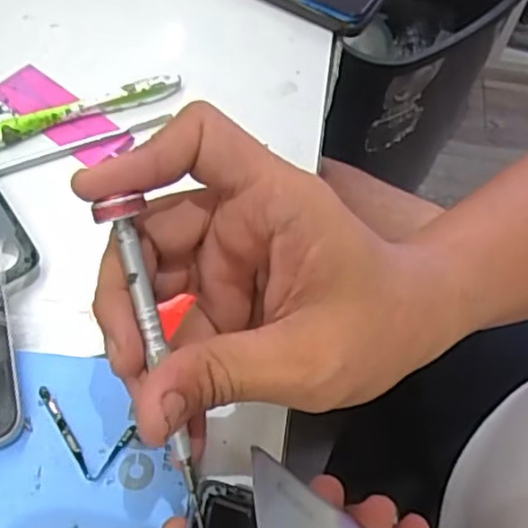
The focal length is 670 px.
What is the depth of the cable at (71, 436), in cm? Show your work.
Opposite edges: (39, 395), (136, 438)
True size ≈ 4.3 cm
Size in pixels = √((136 - 39)² + (438 - 395)²) = 106 px
Depth = focal length · true size / size in pixels = 670 · 4.3 / 106 = 27.2 cm
